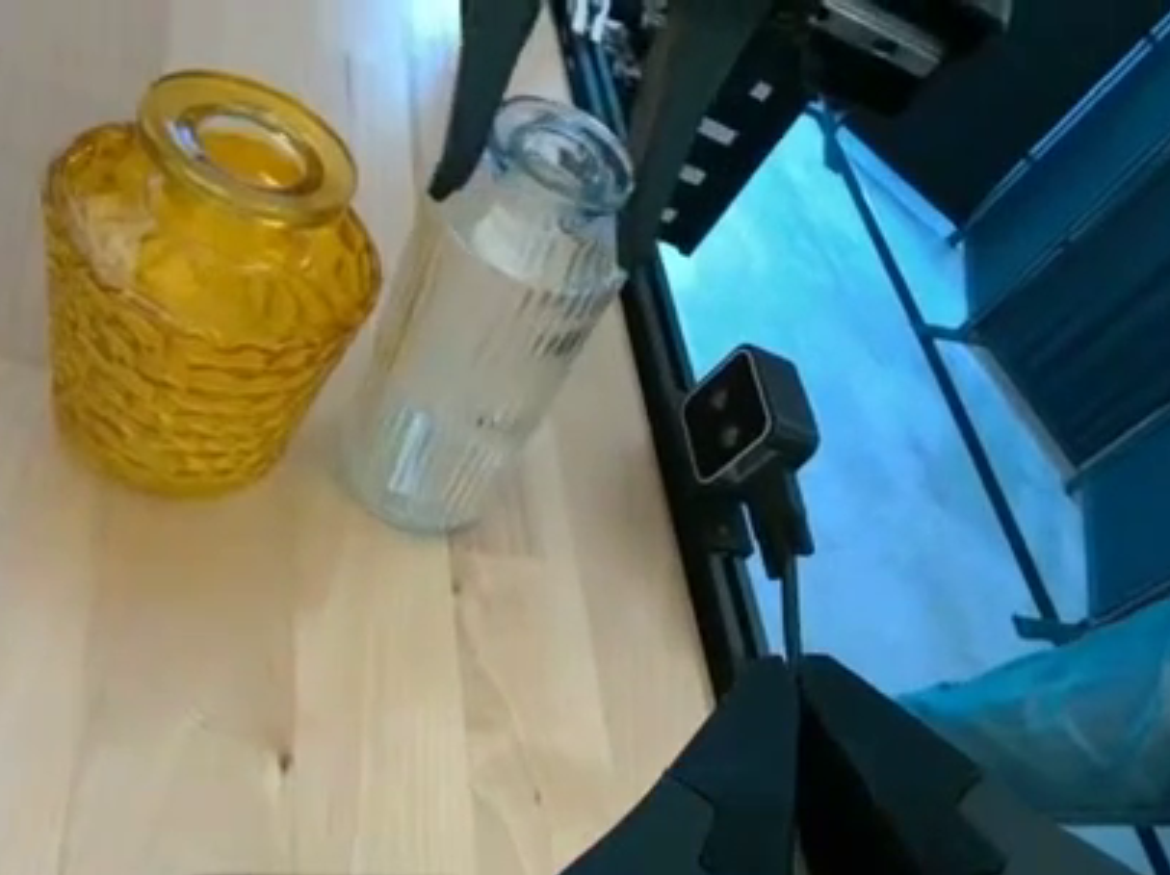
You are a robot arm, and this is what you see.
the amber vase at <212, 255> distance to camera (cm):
20.8
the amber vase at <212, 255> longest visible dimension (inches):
4.2
